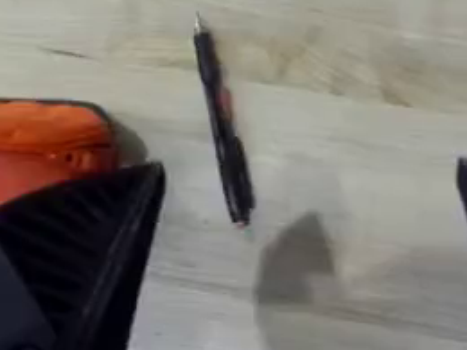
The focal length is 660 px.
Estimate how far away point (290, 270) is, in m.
0.402
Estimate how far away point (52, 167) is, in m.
0.355
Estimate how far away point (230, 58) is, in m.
0.438
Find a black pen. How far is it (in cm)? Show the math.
Pixel: (229, 146)
Edge pixels: (200, 16), (245, 225)
Apparent span = √((245 - 200)² + (225 - 16)²) = 214 px
True span ≈ 14.6 cm
Depth = focal length × true span / apparent span = 660 × 14.6 / 214 = 45.0 cm
